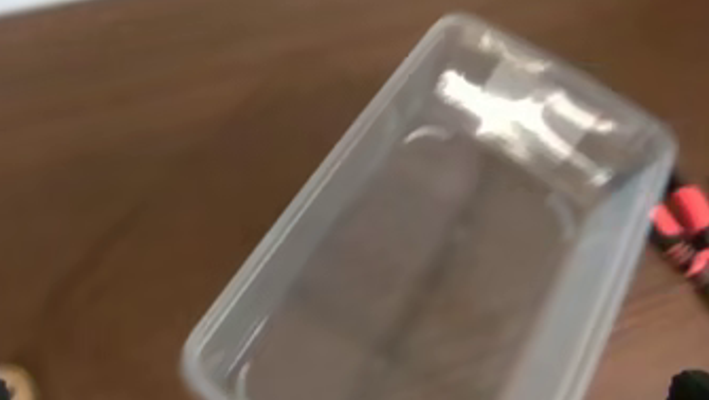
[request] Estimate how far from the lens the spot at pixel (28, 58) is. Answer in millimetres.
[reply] 528
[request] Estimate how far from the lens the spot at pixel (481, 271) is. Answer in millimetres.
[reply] 507
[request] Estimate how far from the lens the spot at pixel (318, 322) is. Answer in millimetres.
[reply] 466
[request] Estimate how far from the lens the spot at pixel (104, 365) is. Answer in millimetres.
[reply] 427
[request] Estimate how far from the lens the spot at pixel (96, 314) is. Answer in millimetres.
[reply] 442
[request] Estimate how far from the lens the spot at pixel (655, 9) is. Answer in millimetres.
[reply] 692
